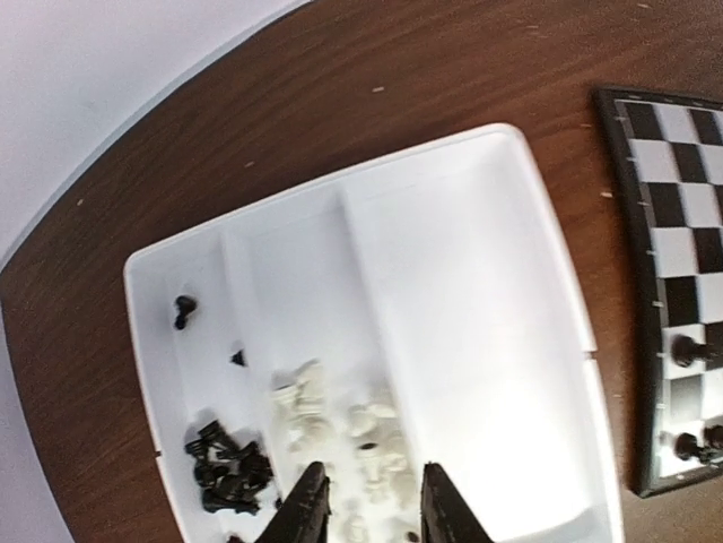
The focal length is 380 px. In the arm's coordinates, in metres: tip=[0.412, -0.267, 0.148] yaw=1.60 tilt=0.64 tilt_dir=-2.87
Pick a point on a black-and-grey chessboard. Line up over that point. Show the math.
Black-and-grey chessboard: pixel (663, 136)
Going straight down, the gripper lands at: (409, 418)
Offset right in the image ≈ 0.186 m
Offset up in the image ≈ 0.174 m
Image right, in the arm's axes = (cos(yaw), sin(yaw)) = (cos(1.60), sin(1.60)) = (-0.029, 1.000)
Image up, in the arm's axes = (-sin(yaw), cos(yaw)) = (-1.000, -0.029)
Move = offset right × image right + offset up × image up = 0.186 × (-0.029, 1.000) + 0.174 × (-1.000, -0.029) = (-0.179, 0.181) m
Goal = tip + move = (0.412, -0.267) + (-0.179, 0.181) = (0.233, -0.086) m
Distance to move = √((-0.179)² + 0.181²) = 0.255 m
Already lined up (within 0.02 m)? 0.255 ≥ 0.02, so no
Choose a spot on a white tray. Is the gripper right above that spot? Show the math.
White tray: pixel (412, 268)
Going straight down, the gripper lands at: (409, 418)
Offset right in the image ≈ 0.001 m
Offset up in the image ≈ 0.086 m
Image right, in the arm's axes = (cos(yaw), sin(yaw)) = (cos(1.60), sin(1.60)) = (-0.029, 1.000)
Image up, in the arm's axes = (-sin(yaw), cos(yaw)) = (-1.000, -0.029)
Move = offset right × image right + offset up × image up = 0.001 × (-0.029, 1.000) + 0.086 × (-1.000, -0.029) = (-0.086, -0.001) m
Goal = tip + move = (0.412, -0.267) + (-0.086, -0.001) = (0.326, -0.268) m
Distance to move = √((-0.086)² + (-0.001)²) = 0.086 m
Lined up (within 0.02 m)? 0.086 ≥ 0.02, so no
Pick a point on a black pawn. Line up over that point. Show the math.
Black pawn: pixel (686, 351)
Going straight down, the gripper lands at: (409, 418)
Offset right in the image ≈ 0.176 m
Offset up in the image ≈ 0.027 m
Image right, in the arm's axes = (cos(yaw), sin(yaw)) = (cos(1.60), sin(1.60)) = (-0.029, 1.000)
Image up, in the arm's axes = (-sin(yaw), cos(yaw)) = (-1.000, -0.029)
Move = offset right × image right + offset up × image up = 0.176 × (-0.029, 1.000) + 0.027 × (-1.000, -0.029) = (-0.032, 0.175) m
Goal = tip + move = (0.412, -0.267) + (-0.032, 0.175) = (0.380, -0.092) m
Distance to move = √((-0.032)² + 0.175²) = 0.178 m
Already lined up (within 0.02 m)? 0.178 ≥ 0.02, so no
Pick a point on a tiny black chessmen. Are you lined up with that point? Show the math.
Tiny black chessmen: pixel (237, 474)
Going straight down, the gripper lands at: (409, 418)
Offset right in the image ≈ -0.114 m
Offset up in the image ≈ -0.050 m
Image right, in the arm's axes = (cos(yaw), sin(yaw)) = (cos(1.60), sin(1.60)) = (-0.029, 1.000)
Image up, in the arm's axes = (-sin(yaw), cos(yaw)) = (-1.000, -0.029)
Move = offset right × image right + offset up × image up = -0.114 × (-0.029, 1.000) + (-0.050) × (-1.000, -0.029) = (0.053, -0.113) m
Goal = tip + move = (0.412, -0.267) + (0.053, -0.113) = (0.465, -0.380) m
Distance to move = √(0.053² + (-0.113)²) = 0.125 m
Lined up (within 0.02 m)? 0.125 ≥ 0.02, so no
